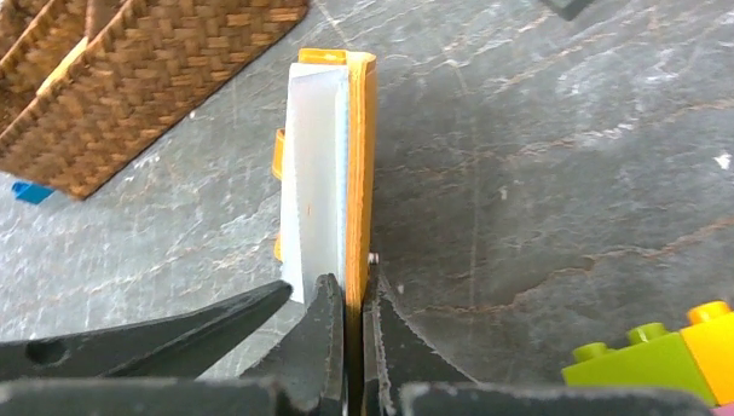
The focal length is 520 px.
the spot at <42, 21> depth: 38.2 cm.
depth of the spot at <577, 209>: 18.8 cm.
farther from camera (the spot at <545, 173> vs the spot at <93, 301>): The spot at <93, 301>.
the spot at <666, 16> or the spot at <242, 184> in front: The spot at <666, 16>.
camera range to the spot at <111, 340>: 13.2 cm.
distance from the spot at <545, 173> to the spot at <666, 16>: 7.1 cm.
